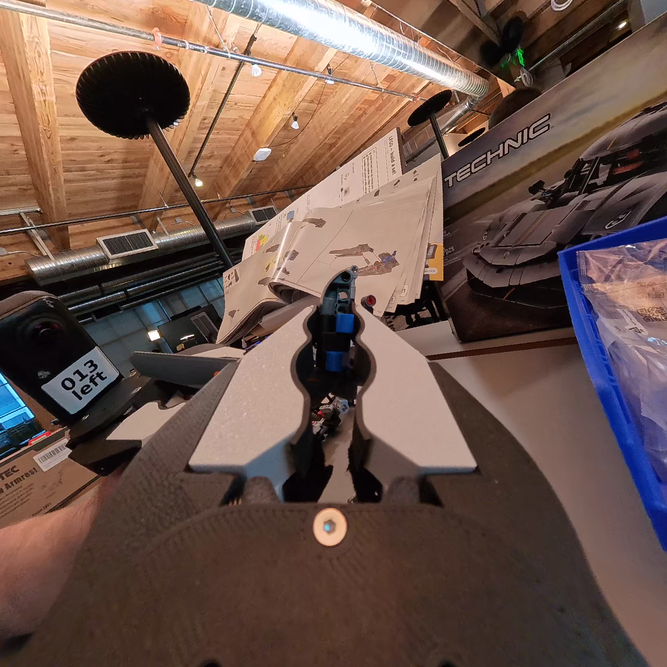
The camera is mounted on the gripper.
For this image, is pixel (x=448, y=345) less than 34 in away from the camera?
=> yes
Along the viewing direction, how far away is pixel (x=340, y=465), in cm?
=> about 31.7 cm
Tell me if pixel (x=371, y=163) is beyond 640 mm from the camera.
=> no
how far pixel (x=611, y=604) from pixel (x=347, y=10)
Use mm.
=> about 3455 mm
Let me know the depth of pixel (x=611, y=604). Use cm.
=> about 13.1 cm
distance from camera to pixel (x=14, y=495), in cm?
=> about 57.1 cm
